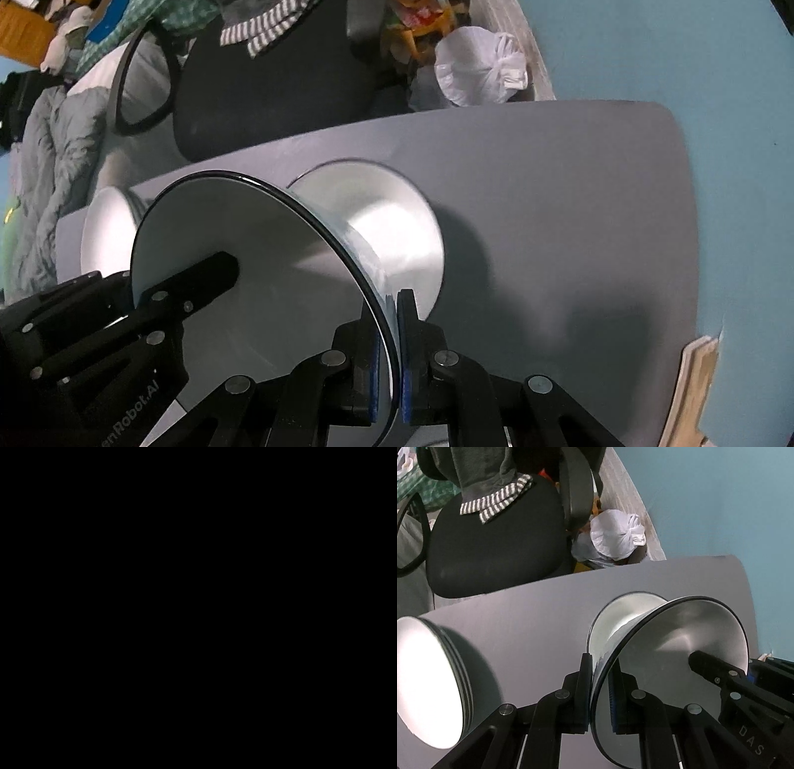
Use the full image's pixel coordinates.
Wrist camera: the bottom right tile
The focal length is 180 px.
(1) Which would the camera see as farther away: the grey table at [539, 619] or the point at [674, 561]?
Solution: The point at [674, 561]
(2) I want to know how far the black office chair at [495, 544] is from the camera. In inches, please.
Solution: 16.2 in
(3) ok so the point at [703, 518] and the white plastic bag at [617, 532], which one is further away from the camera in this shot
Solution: The white plastic bag at [617, 532]
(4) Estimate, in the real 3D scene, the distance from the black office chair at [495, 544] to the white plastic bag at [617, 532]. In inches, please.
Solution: 15.4 in
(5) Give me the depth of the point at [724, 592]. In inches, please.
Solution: 10.3 in
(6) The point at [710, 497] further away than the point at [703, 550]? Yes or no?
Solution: No
